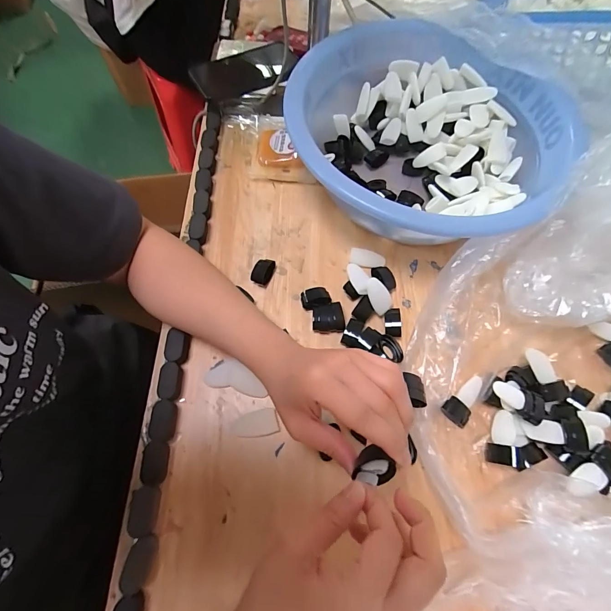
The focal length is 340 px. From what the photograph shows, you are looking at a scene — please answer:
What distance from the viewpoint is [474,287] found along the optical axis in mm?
380

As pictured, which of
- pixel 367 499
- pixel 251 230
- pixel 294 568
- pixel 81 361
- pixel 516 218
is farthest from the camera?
pixel 251 230

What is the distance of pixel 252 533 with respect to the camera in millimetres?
305

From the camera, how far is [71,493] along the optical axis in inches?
12.45

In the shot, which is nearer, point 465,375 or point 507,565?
point 507,565

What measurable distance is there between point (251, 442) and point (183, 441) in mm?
66

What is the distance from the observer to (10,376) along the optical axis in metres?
0.23

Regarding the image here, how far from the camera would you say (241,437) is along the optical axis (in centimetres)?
34.0

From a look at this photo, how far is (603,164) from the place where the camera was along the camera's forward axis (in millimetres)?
316

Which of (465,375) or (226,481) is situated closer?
(226,481)

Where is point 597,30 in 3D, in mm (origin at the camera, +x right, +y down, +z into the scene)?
(345, -325, 382)

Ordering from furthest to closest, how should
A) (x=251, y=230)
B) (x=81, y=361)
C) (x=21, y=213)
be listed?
(x=251, y=230), (x=81, y=361), (x=21, y=213)

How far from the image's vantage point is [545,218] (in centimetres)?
32.0

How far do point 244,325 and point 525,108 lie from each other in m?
0.47

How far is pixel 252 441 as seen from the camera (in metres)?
0.34

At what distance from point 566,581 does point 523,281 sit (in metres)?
0.27

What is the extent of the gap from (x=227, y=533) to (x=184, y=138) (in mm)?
1107

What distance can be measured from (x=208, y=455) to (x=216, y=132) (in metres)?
0.43

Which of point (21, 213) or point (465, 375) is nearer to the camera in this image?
point (21, 213)

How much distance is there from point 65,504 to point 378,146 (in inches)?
21.63

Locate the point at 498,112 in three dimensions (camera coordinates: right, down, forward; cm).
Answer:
(27.1, -27.2, 45.9)

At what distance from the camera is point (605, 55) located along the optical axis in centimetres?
39.7

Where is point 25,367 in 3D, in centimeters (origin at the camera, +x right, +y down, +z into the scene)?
(-19.7, 4.3, 24.5)
